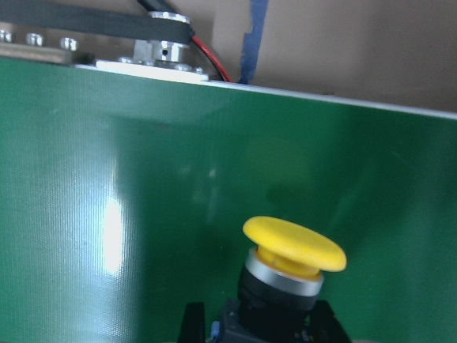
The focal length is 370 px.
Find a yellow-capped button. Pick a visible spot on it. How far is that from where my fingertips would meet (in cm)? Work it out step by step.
Where the fingertips would meet: pixel (255, 322), depth ≈ 16.0 cm
Yellow-capped button: pixel (292, 249), depth ≈ 13.4 cm
Forward = object depth − fingertip depth = 13.4 − 16.0 = -2.6 cm
Right of the fingertips ≈ 1.2 cm
Down from the fingertips ≈ -3.6 cm
Total distance = √(forward² + right² + down²) = √((-2.6)² + 1.2² + (-3.6)²) = 4.6 cm
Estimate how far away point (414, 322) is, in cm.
18.5
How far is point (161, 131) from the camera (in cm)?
15.9
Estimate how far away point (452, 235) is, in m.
0.170
